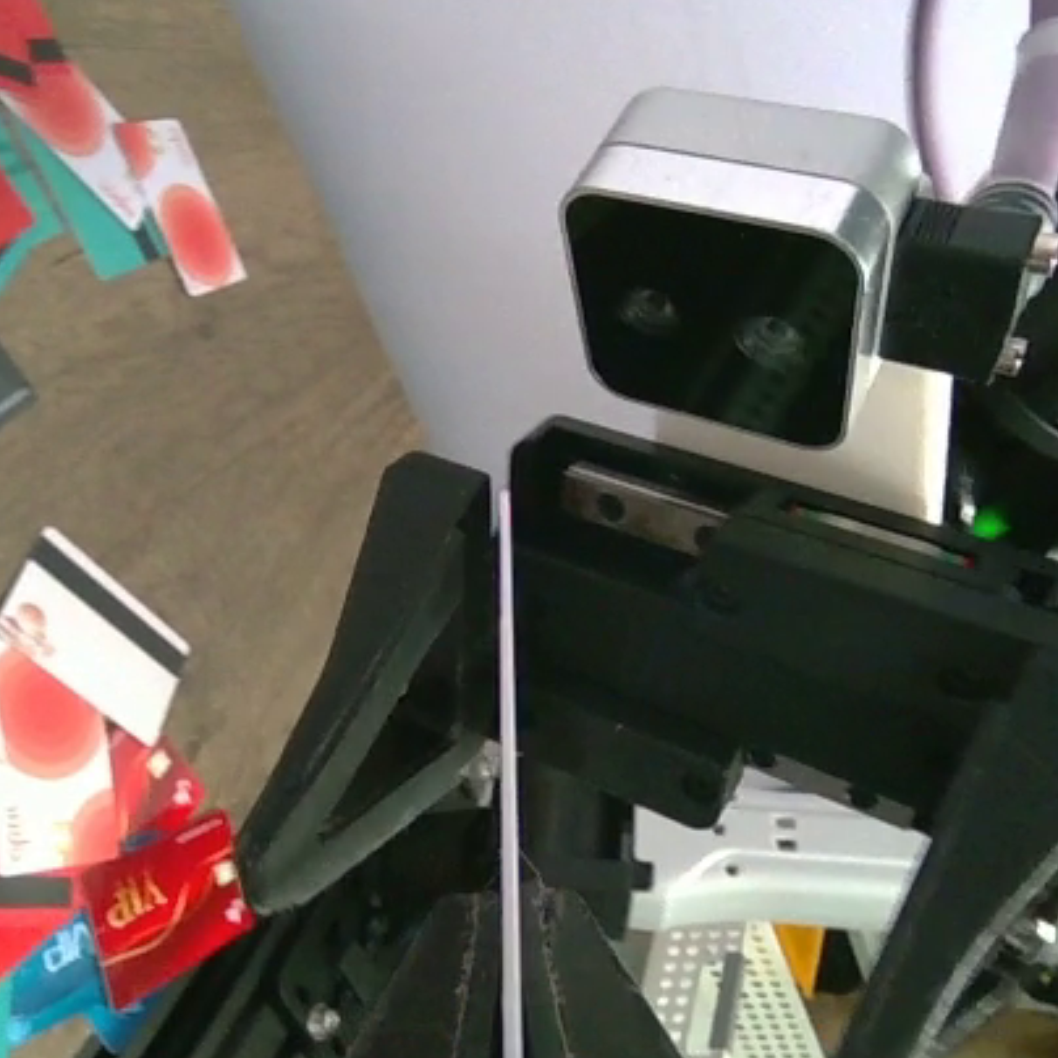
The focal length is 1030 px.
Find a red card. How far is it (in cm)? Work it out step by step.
Pixel: (168, 907)
Edge pixels: (141, 848), (192, 966)
Apparent size = √((192 - 141)² + (966 - 848)²) = 129 px
Actual size ≈ 5.5 cm
Distance = focal length × actual size / apparent size = 1030 × 5.5 / 129 = 43.9 cm
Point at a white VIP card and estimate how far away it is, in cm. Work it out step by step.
Pixel: (64, 608)
Edge pixels: (19, 575), (172, 694)
Apparent size = √((172 - 19)² + (694 - 575)²) = 194 px
Actual size ≈ 8.3 cm
Distance = focal length × actual size / apparent size = 1030 × 8.3 / 194 = 44.1 cm
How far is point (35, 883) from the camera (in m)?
0.36
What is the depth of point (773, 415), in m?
0.15
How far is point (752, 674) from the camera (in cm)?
18.0
